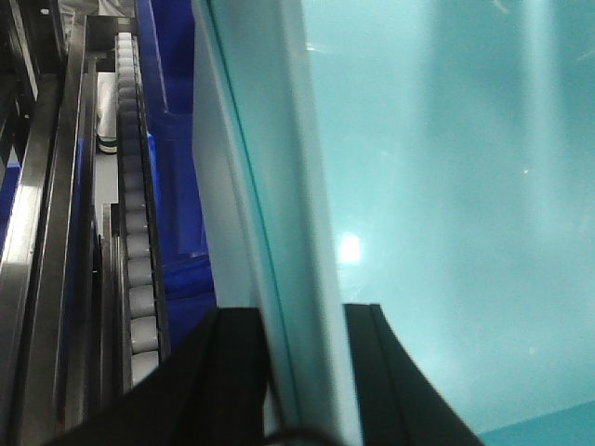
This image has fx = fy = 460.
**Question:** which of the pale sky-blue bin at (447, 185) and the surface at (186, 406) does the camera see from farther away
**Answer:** pale sky-blue bin at (447, 185)

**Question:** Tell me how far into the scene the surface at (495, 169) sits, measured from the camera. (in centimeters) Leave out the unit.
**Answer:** 22.1

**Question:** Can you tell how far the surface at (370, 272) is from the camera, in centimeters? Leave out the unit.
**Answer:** 22.2

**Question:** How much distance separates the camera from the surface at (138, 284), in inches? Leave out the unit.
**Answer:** 17.1

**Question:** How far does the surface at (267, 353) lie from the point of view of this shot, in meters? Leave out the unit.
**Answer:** 0.096

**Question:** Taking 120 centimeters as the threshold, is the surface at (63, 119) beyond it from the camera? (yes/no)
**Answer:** no

